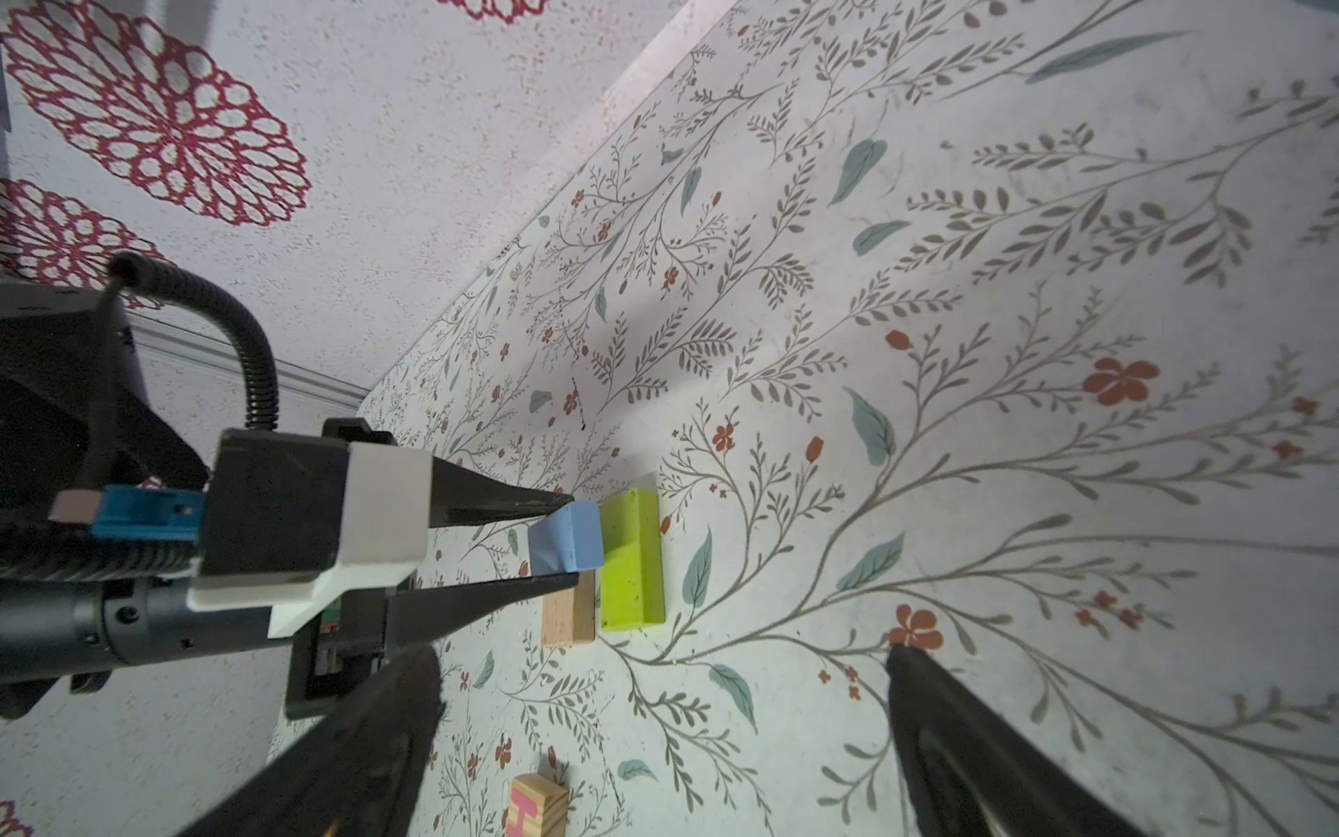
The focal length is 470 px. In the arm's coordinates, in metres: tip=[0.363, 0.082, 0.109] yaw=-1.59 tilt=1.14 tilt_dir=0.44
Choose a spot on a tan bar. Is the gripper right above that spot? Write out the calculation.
Tan bar: at (569, 616)
Spot straight below the gripper: (862, 670)
Offset right in the image ≈ -0.144 m
Offset up in the image ≈ 0.024 m
Image right, in the arm's axes = (cos(yaw), sin(yaw)) = (cos(-1.59), sin(-1.59)) = (-0.019, -1.000)
Image up, in the arm's axes = (-sin(yaw), cos(yaw)) = (1.000, -0.019)
Move = offset right × image right + offset up × image up = -0.144 × (-0.019, -1.000) + 0.024 × (1.000, -0.019) = (0.027, 0.144) m
New position = tip + move = (0.363, 0.082) + (0.027, 0.144) = (0.390, 0.226) m
Length of the move = √(0.027² + 0.144²) = 0.147 m
Lined up (within 0.02 m)? 0.147 ≥ 0.02, so no
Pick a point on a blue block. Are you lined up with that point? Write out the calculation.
Blue block: at (569, 539)
Spot straight below the gripper: (862, 670)
Offset right in the image ≈ -0.106 m
Offset up in the image ≈ 0.050 m
Image right, in the arm's axes = (cos(yaw), sin(yaw)) = (cos(-1.59), sin(-1.59)) = (-0.019, -1.000)
Image up, in the arm's axes = (-sin(yaw), cos(yaw)) = (1.000, -0.019)
Move = offset right × image right + offset up × image up = -0.106 × (-0.019, -1.000) + 0.050 × (1.000, -0.019) = (0.052, 0.105) m
New position = tip + move = (0.363, 0.082) + (0.052, 0.105) = (0.415, 0.187) m
Length of the move = √(0.052² + 0.105²) = 0.117 m
Lined up (within 0.02 m)? 0.117 ≥ 0.02, so no
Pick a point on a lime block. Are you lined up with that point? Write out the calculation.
Lime block: at (633, 562)
Spot straight below the gripper: (862, 670)
Offset right in the image ≈ -0.095 m
Offset up in the image ≈ 0.043 m
Image right, in the arm's axes = (cos(yaw), sin(yaw)) = (cos(-1.59), sin(-1.59)) = (-0.019, -1.000)
Image up, in the arm's axes = (-sin(yaw), cos(yaw)) = (1.000, -0.019)
Move = offset right × image right + offset up × image up = -0.095 × (-0.019, -1.000) + 0.043 × (1.000, -0.019) = (0.045, 0.094) m
New position = tip + move = (0.363, 0.082) + (0.045, 0.094) = (0.408, 0.176) m
Length of the move = √(0.045² + 0.094²) = 0.104 m
Lined up (within 0.02 m)? 0.104 ≥ 0.02, so no
